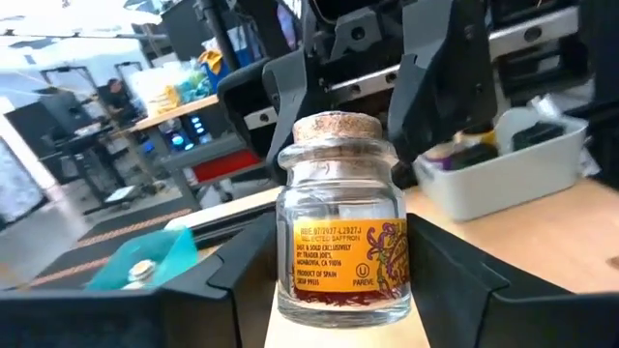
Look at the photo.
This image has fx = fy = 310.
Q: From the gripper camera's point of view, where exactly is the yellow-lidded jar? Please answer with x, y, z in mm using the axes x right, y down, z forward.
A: (8, 18, 81)
